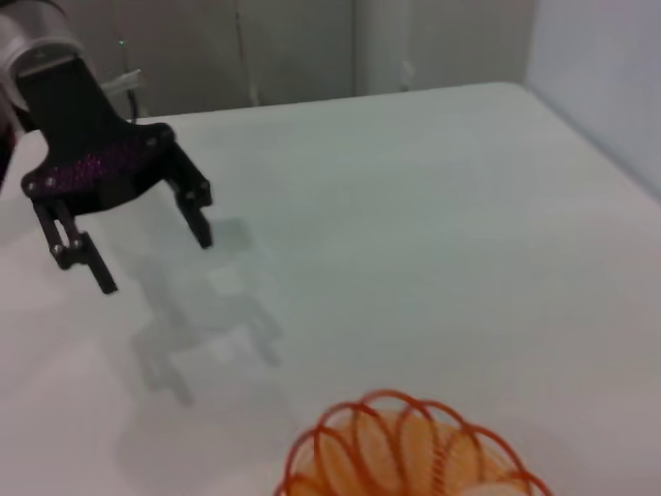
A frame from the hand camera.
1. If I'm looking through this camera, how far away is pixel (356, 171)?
Depth: 25.2 inches.
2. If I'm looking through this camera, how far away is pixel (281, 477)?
Depth: 14.4 inches.
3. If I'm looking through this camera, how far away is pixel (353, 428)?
Depth: 13.5 inches.
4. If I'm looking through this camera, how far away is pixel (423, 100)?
Depth: 30.5 inches.
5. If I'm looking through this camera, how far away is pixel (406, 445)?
Depth: 13.4 inches.
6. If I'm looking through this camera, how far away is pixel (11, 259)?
Depth: 20.4 inches.
